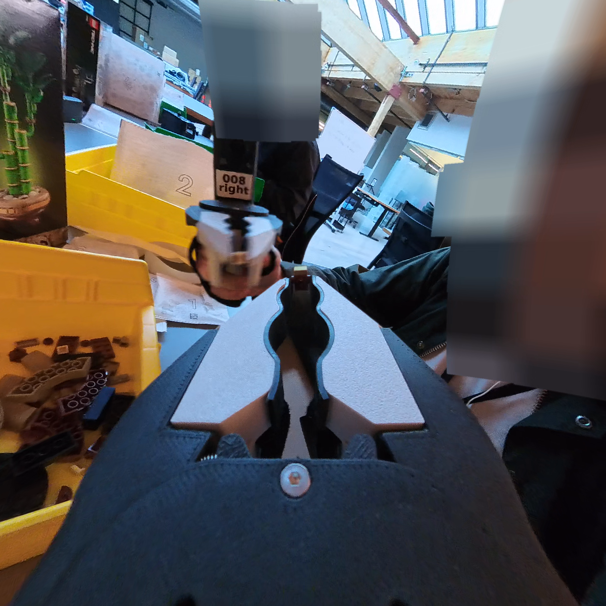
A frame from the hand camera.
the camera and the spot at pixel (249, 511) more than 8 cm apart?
No

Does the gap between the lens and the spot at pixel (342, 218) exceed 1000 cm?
No

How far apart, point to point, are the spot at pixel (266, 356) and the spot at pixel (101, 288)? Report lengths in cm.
26.3

